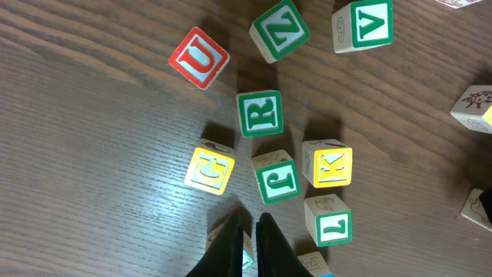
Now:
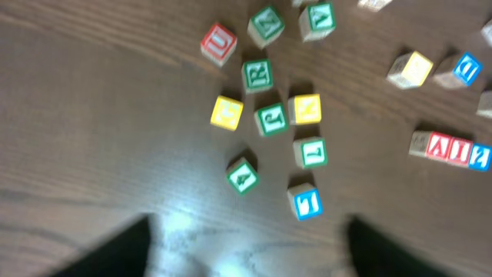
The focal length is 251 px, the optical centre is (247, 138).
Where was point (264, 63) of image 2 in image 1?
[272, 98]
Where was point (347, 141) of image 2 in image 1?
[379, 200]
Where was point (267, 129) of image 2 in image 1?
[270, 195]
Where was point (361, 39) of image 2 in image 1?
[422, 54]
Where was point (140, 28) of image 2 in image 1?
[75, 22]
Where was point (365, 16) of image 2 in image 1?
[433, 18]
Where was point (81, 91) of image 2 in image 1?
out of view
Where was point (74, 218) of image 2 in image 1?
out of view
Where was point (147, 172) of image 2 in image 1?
[95, 234]
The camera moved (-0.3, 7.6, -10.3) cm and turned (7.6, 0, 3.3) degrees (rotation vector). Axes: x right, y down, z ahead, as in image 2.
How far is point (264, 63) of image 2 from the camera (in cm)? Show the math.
Same point in image 1: (272, 98)
Lens distortion: small
With the camera's turn undone = (272, 98) rotated by (-7.6, 0, -3.3) degrees = (270, 130)
Disparity in y = 130 - 63 = 67 px
Pixels from centre = 130 - 138 = -8 px
Depth = (focal length * move down - pixels from centre * move ahead) / disparity = (251 * 7.6 - (-8) * (-10.3)) / 67 = (1907.6 - 82.4) / 67 = 1825.2 / 67 = 27.2 cm
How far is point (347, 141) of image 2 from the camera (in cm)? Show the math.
Same point in image 1: (379, 200)
Lens distortion: small
With the camera's turn undone = (379, 200) rotated by (-7.6, 0, -3.3) degrees = (389, 229)
Disparity in y = 229 - 141 = 88 px
Pixels from centre = 229 - 138 = 91 px
Depth = (focal length * move down - pixels from centre * move ahead) / disparity = (251 * 7.6 - 91 * (-10.3)) / 88 = (1907.6 - (-937.3)) / 88 = 2844.9 / 88 = 32.3 cm
